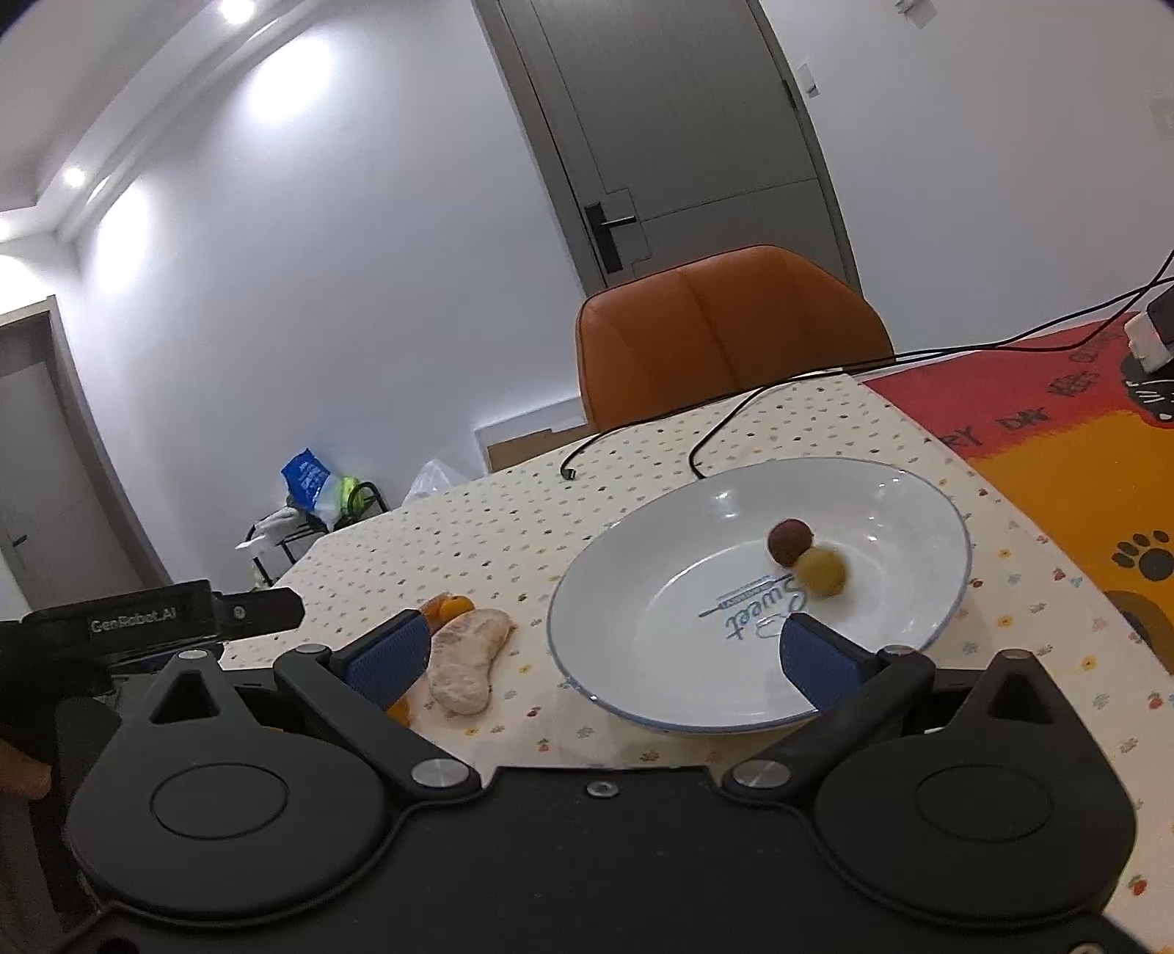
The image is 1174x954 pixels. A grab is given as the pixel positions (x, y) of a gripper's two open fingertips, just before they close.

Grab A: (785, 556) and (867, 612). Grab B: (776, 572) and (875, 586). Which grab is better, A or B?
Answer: B

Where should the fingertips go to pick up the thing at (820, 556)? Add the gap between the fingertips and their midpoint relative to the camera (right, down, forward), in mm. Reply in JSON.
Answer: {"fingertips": [[776, 619], [865, 548]], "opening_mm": 66, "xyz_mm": [110, 48, 257]}

